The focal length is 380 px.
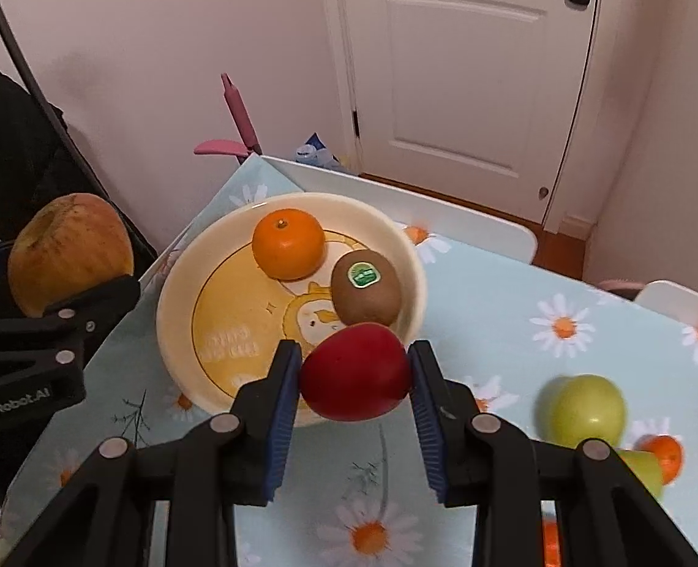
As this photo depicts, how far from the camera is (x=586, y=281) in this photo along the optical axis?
1.057 metres

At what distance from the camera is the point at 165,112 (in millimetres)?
680

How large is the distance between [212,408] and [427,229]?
222 millimetres

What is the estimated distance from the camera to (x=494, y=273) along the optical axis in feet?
0.947

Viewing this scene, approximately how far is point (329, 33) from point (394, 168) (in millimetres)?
582

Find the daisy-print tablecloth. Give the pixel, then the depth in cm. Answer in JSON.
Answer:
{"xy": [504, 330], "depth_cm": 26.2}

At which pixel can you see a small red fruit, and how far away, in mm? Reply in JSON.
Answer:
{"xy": [356, 379], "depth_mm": 105}

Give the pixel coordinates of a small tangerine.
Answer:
(666, 456)

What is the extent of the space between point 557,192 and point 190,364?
1248mm

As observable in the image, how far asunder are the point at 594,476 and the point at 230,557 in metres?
0.067

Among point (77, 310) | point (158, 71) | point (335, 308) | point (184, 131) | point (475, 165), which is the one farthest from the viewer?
point (475, 165)

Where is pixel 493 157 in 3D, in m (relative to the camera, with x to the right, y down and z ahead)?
(0.490, -0.420, 1.157)

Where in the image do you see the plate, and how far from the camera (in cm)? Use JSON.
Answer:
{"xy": [179, 294], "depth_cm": 28.4}

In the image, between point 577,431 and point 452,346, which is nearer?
point 577,431

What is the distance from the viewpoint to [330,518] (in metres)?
0.201

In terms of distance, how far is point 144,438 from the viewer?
23.8 centimetres

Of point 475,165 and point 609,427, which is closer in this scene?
point 609,427

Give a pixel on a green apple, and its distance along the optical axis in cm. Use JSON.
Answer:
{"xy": [586, 410], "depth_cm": 17.4}

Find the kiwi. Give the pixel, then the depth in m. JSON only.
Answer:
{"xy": [366, 289], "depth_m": 0.246}

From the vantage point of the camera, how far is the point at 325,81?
3.758ft

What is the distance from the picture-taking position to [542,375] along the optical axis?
0.237 m

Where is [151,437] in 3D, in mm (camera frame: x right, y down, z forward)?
(-148, 118, 239)

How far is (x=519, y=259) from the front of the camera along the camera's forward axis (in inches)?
11.39
